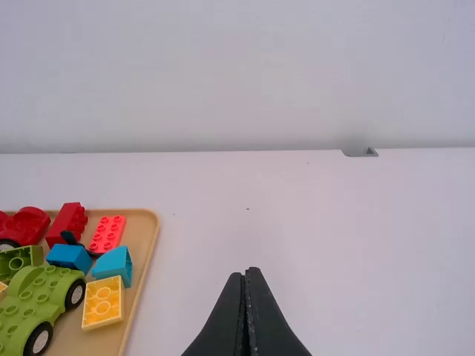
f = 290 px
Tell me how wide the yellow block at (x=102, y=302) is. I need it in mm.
roughly 37 mm
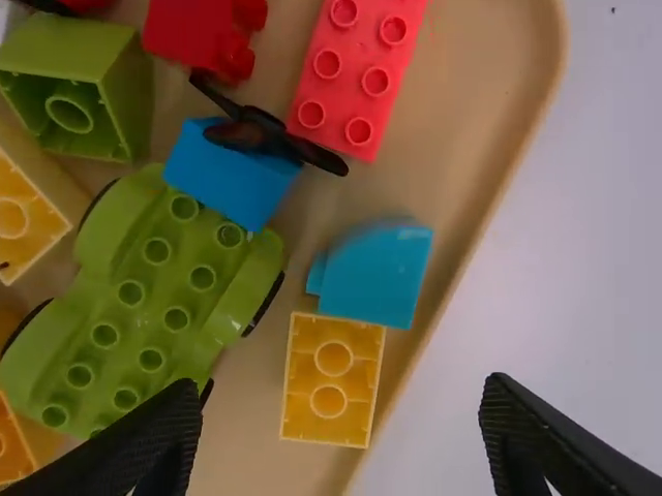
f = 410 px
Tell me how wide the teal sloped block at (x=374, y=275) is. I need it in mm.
roughly 36 mm
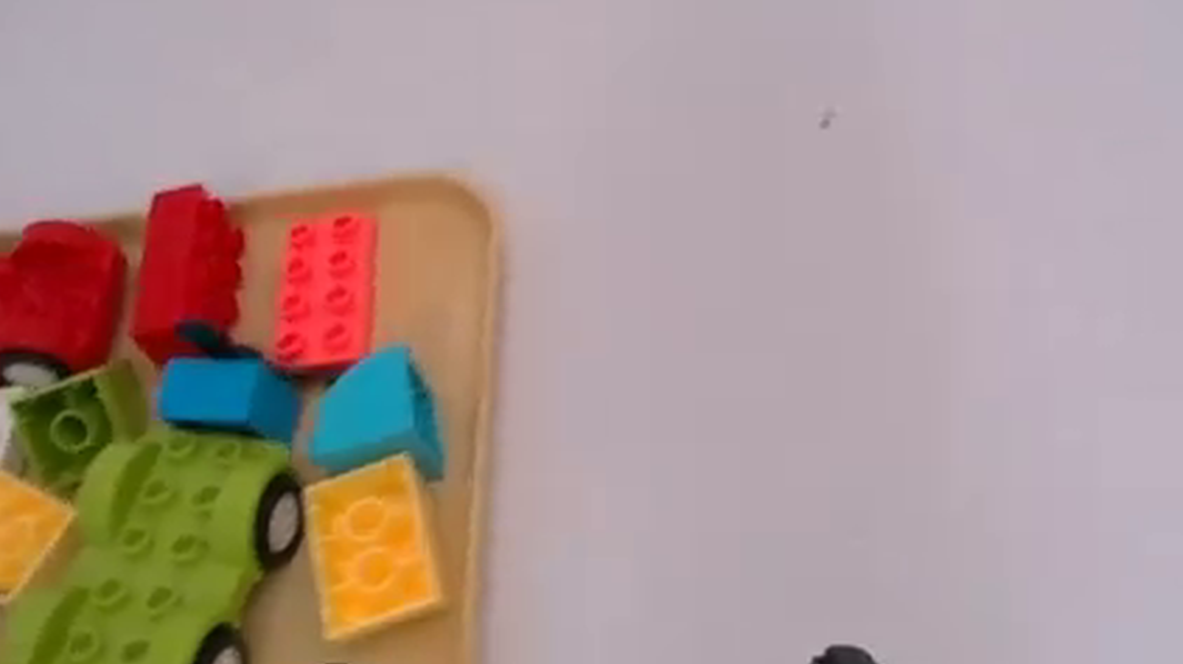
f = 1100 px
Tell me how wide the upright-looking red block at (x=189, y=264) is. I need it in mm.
roughly 36 mm
